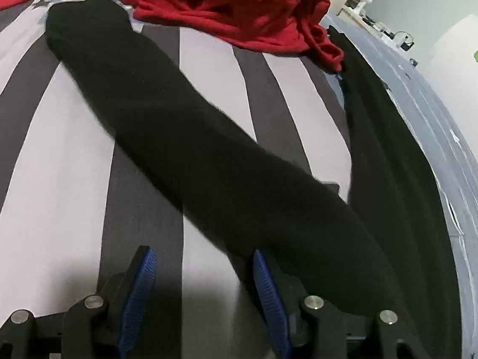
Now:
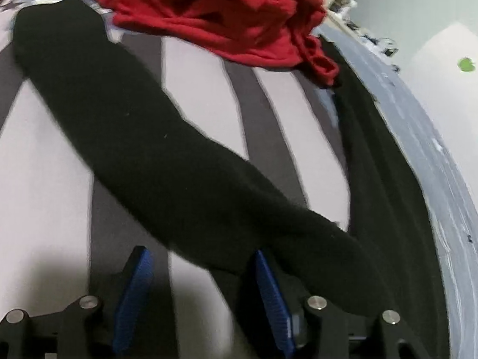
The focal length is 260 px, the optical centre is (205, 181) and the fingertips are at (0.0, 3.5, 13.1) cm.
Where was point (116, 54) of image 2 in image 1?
[138, 43]
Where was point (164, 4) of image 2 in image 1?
[180, 0]
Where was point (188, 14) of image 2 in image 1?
[201, 7]
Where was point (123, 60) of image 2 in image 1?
[145, 48]
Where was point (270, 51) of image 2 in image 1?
[277, 39]
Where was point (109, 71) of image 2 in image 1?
[133, 54]
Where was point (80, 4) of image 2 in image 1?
[106, 1]
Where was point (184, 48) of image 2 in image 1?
[199, 37]
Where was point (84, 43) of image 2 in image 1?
[109, 34]
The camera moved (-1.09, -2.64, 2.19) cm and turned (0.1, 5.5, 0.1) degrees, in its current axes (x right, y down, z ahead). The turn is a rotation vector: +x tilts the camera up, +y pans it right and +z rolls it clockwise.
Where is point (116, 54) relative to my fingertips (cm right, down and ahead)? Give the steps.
Match in image 1: (138, 43)
Lens distortion: too large to triangulate
Estimated depth ≈ 14.9 cm
Right of the camera ≈ -5.9 cm
Down from the camera ≈ -8.3 cm
Offset = (right, down, depth) - fingertips = (-5.9, -8.3, 14.9) - (0.0, 3.5, 13.1) = (-5.9, -11.8, 1.8) cm
Would the fingertips close on that exact spot? no
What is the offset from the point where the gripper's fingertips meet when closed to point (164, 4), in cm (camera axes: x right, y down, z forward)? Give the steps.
Match in image 1: (180, 0)
Lens distortion: too large to triangulate
Estimated depth ≈ 20.8 cm
Right of the camera ≈ -4.0 cm
Down from the camera ≈ -17.1 cm
Offset = (right, down, depth) - fingertips = (-4.0, -17.1, 20.8) - (0.0, 3.5, 13.1) = (-4.0, -20.6, 7.7) cm
Would the fingertips close on that exact spot? no
